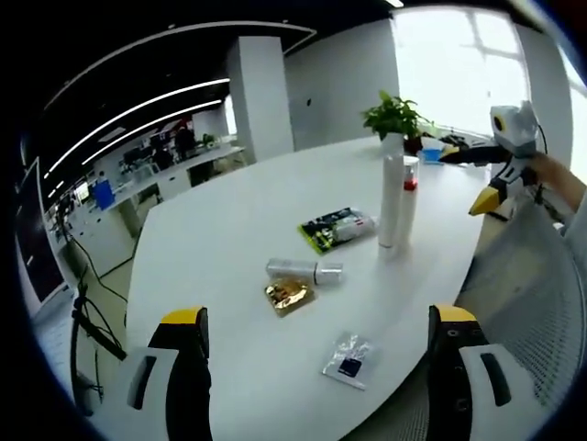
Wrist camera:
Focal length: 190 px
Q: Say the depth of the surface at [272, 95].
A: 232 cm
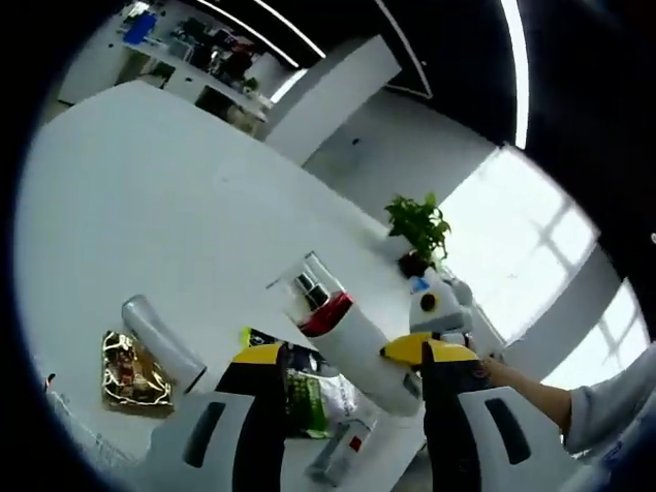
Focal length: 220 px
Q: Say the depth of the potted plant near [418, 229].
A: 90 cm
